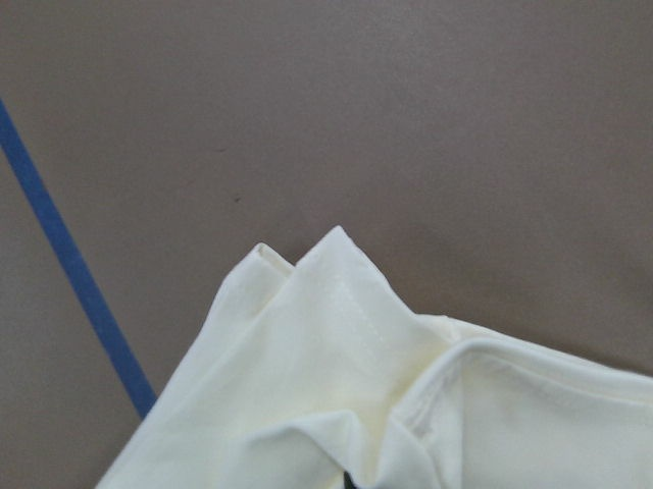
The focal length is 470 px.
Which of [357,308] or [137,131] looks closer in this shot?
[357,308]

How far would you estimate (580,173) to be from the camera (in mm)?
166

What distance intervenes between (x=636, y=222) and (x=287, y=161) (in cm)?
12.7

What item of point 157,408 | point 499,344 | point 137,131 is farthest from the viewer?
point 137,131

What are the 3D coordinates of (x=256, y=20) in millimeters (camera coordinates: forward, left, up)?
(195, 29, 92)

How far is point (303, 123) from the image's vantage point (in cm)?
18.7

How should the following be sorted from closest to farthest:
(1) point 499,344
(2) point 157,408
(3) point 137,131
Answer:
(1) point 499,344
(2) point 157,408
(3) point 137,131

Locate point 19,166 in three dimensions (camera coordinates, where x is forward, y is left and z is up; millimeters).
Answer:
(211, 138, 34)

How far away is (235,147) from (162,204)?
39 mm

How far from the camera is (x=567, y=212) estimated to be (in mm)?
165

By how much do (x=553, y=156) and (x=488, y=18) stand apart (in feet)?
0.189

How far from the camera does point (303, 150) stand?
186 mm

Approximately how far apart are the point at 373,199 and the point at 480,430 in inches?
3.49

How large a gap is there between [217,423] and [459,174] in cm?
12.7

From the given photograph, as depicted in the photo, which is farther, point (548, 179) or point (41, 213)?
point (41, 213)

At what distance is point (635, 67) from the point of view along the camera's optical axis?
165 mm

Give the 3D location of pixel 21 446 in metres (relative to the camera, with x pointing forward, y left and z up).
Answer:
(0.199, 0.130, -0.087)

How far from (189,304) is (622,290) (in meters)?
0.159

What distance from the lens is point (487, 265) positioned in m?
0.169

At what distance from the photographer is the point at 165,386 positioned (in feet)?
0.619

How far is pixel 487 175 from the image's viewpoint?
0.564ft

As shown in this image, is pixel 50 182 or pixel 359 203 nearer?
pixel 359 203

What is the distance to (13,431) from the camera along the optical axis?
200mm
